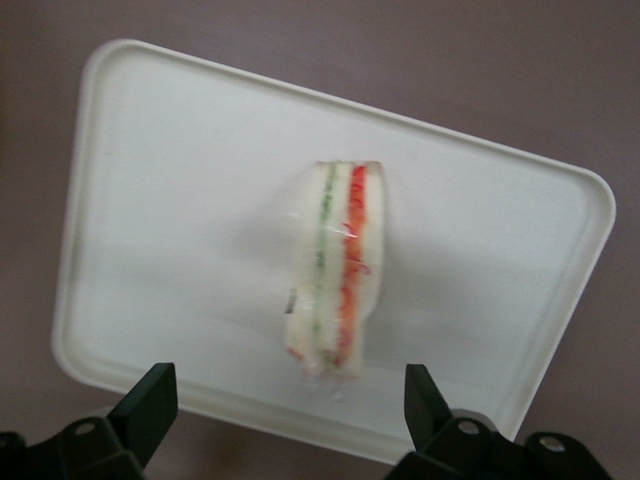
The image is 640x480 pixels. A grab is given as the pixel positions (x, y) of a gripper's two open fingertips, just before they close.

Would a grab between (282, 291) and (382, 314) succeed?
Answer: Yes

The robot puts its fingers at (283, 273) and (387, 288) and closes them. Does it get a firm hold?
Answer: Yes

